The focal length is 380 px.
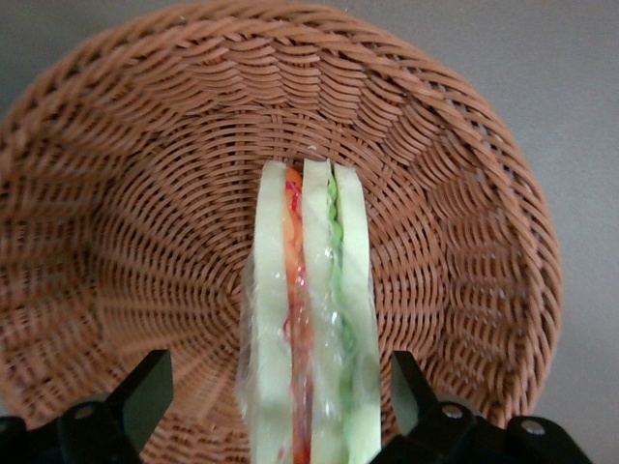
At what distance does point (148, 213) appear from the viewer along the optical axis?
0.213 metres

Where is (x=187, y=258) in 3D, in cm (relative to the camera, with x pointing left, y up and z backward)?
(7.3, -1.3, -21.9)

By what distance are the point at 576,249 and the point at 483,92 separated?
0.368 ft

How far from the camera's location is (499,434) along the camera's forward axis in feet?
0.333

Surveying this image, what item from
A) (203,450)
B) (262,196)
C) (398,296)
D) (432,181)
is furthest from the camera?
(203,450)

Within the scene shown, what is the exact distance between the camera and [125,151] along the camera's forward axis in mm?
201

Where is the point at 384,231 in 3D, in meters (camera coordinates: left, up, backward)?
(-0.040, 0.003, -0.207)

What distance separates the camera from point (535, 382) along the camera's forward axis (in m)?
0.183

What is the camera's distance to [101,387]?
0.233 meters

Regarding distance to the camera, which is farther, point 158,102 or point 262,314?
point 158,102

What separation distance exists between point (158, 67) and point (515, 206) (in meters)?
0.168

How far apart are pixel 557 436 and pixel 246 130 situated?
0.578 feet

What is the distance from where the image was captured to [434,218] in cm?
20.6

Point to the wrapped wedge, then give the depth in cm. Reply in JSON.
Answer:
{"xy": [308, 329], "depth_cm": 14.3}

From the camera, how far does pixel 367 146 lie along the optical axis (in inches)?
7.80

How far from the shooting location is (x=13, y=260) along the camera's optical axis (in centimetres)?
19.2

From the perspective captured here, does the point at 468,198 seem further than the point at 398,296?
No

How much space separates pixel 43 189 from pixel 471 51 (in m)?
0.233
